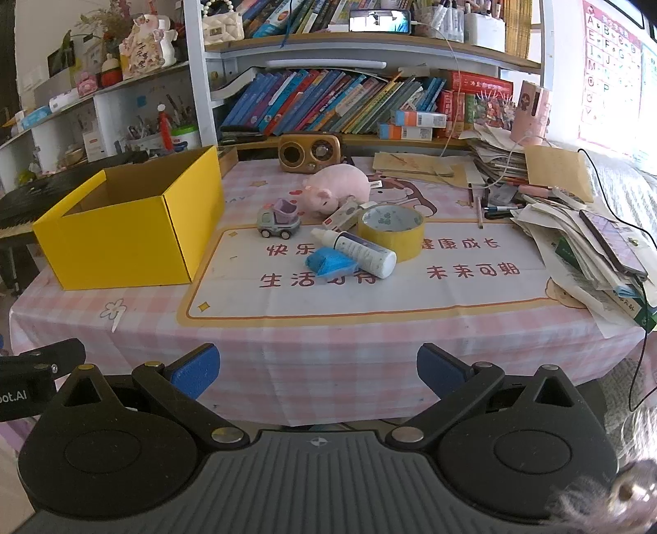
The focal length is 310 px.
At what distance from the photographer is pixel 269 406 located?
1.149 feet

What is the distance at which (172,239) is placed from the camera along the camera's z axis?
1.020ft

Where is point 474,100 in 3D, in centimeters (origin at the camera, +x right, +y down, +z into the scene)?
(44.9, -49.6, 69.3)

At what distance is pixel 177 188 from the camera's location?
31.3 centimetres

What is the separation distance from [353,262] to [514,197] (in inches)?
16.24

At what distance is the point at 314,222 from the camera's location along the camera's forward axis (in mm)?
454

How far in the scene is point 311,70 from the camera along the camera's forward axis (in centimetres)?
68.2

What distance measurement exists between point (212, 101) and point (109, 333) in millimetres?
659

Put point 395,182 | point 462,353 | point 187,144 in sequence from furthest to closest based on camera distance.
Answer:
1. point 187,144
2. point 395,182
3. point 462,353

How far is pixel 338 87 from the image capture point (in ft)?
2.313

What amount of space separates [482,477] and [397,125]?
0.805 meters

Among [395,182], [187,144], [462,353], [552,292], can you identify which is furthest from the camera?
[187,144]

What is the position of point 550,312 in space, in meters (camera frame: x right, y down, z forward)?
(0.271, 0.045, 0.280)

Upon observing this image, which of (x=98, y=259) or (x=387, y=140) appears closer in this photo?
(x=98, y=259)

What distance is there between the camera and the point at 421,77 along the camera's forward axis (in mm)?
708

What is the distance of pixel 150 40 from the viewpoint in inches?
20.66

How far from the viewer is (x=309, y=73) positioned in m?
0.687

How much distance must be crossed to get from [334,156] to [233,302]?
39.9 centimetres

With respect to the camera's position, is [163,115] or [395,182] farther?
[163,115]

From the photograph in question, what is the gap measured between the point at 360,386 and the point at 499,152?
574mm

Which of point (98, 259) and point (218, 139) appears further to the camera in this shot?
point (218, 139)

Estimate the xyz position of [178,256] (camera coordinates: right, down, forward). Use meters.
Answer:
(-0.159, -0.019, 0.326)

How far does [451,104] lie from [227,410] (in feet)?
2.889
